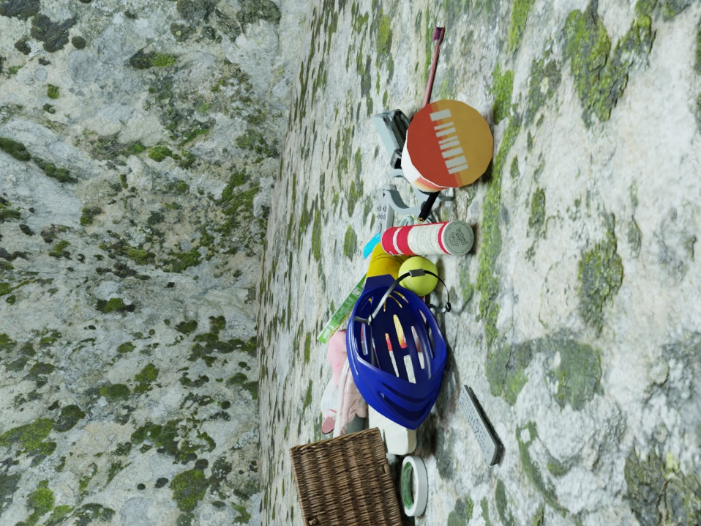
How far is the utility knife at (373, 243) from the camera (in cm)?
140.1
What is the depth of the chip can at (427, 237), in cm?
106.5
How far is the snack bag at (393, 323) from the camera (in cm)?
122.0
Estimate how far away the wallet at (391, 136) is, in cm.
127.8
